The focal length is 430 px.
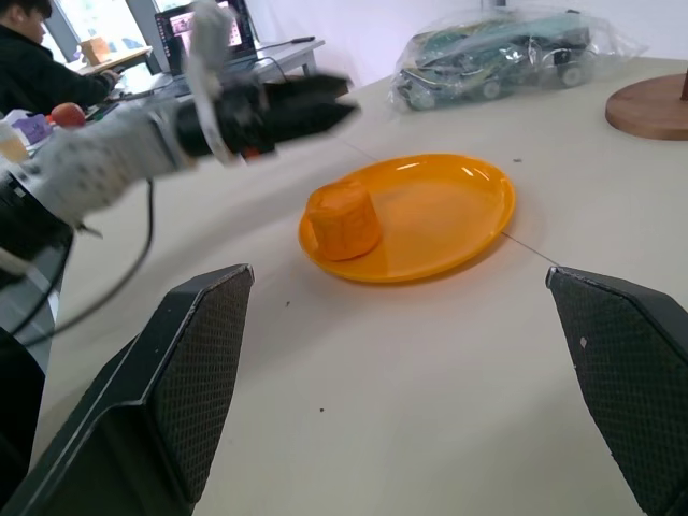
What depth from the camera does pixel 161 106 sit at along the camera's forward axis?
32.8 centimetres

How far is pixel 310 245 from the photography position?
1.264ft

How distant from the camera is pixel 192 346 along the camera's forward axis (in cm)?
6.8

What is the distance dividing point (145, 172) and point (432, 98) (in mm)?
427

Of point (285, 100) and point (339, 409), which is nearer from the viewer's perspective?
point (339, 409)

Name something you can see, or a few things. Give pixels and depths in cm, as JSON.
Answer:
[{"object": "glossy yellow plate", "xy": [462, 215], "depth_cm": 37.9}, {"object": "small orange-yellow fruit", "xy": [344, 220], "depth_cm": 34.6}]

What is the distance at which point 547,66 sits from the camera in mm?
552

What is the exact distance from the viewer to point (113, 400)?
0.056 m

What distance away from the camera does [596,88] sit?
21.06 inches

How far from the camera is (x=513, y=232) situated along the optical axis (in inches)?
13.69

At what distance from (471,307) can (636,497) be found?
0.749 ft

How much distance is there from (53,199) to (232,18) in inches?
7.25

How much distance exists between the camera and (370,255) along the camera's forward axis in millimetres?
365

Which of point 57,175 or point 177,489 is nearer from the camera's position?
point 177,489

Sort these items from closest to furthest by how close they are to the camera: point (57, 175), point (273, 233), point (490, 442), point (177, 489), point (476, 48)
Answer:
point (177, 489) → point (490, 442) → point (57, 175) → point (273, 233) → point (476, 48)

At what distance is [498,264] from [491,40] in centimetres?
40.6

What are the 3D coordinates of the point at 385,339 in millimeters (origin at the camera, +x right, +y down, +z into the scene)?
(32, 56, 293)

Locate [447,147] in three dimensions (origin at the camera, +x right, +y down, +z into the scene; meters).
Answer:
(0.131, -0.132, 0.510)
